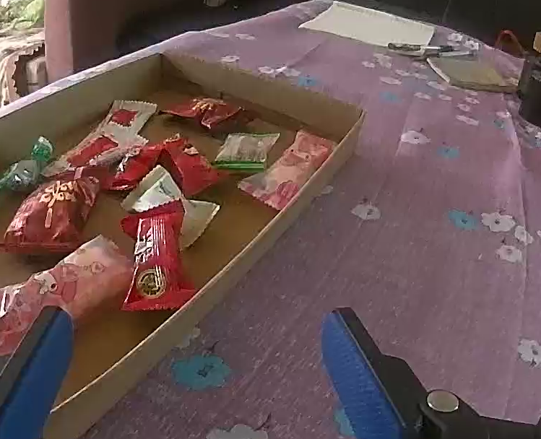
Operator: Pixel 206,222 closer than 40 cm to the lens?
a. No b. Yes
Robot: b
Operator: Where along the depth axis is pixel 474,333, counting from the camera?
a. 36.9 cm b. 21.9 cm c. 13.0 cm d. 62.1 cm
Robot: b
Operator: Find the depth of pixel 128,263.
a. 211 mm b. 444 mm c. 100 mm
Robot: a
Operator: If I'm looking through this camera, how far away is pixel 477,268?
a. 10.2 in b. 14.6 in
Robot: a
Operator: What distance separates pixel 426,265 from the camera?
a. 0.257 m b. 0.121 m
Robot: a
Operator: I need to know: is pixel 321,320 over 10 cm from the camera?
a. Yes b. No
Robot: a
